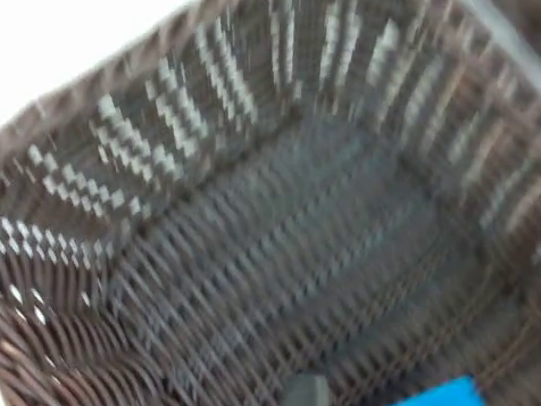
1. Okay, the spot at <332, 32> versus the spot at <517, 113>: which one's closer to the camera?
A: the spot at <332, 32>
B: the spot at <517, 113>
B
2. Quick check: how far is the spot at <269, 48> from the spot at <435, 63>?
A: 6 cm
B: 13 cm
A
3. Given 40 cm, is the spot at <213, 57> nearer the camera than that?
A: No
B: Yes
B
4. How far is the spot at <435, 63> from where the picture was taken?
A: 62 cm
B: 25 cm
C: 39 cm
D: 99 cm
B
